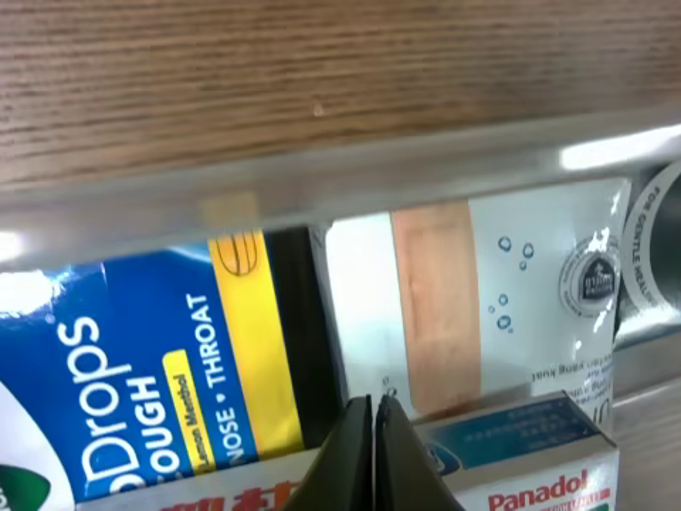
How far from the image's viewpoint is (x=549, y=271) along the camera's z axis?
106mm

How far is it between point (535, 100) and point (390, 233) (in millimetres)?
84

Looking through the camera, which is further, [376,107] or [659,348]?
[659,348]

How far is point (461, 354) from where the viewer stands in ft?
0.35

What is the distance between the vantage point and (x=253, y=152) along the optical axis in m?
0.13

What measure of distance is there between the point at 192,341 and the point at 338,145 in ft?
0.22

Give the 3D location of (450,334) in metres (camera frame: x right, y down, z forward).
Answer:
(0.026, 0.018, 0.105)

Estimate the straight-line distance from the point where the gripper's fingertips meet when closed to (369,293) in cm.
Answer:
2.6

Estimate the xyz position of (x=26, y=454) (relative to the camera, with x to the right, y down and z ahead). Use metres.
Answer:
(-0.068, 0.043, 0.105)

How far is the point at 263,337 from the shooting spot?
111mm

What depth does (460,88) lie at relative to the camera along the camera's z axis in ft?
0.46

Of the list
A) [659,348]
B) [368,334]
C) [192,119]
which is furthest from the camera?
[659,348]

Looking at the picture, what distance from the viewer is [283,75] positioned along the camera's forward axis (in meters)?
0.13

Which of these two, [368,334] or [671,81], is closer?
[368,334]

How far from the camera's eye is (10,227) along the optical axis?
125 millimetres

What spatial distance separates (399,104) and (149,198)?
7.6 cm

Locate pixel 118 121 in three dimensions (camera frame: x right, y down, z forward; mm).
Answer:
(-58, -35, 125)

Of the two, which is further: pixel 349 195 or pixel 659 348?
pixel 659 348

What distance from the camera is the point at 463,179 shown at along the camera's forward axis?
14.6 cm

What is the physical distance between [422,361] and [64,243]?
0.321 feet

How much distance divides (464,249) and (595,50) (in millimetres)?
97

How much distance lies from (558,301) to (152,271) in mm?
94

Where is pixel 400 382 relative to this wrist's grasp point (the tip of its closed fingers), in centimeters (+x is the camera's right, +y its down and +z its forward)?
(0.7, -0.5, 1.1)

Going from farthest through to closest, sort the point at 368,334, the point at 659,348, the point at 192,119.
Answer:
the point at 659,348 → the point at 192,119 → the point at 368,334

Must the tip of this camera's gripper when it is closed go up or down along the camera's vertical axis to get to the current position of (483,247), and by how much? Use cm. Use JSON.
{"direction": "up", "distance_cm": 3.6}

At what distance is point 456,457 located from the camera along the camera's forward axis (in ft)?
0.33

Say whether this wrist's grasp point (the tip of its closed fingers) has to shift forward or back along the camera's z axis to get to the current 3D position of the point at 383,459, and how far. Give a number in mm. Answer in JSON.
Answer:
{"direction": "back", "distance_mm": 25}
